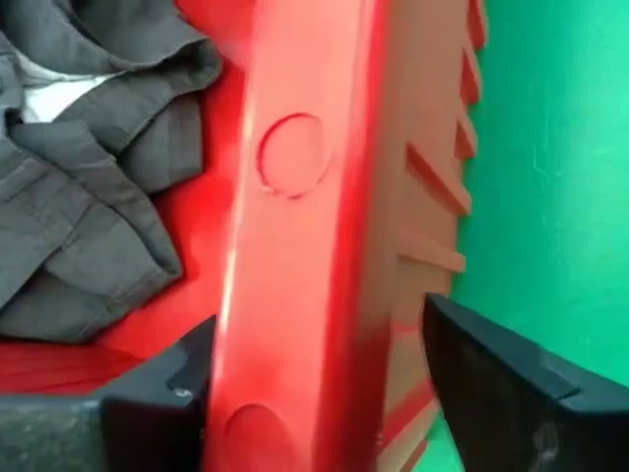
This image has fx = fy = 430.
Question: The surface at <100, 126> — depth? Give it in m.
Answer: Around 0.214 m.

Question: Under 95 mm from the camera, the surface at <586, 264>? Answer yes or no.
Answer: No.

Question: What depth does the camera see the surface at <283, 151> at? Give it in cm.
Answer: Around 6.7 cm.

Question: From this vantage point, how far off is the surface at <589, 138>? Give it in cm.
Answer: Around 20.1 cm.

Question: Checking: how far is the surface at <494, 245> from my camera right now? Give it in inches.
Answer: Around 8.1 in.

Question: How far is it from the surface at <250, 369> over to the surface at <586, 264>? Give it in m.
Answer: Around 0.191 m.

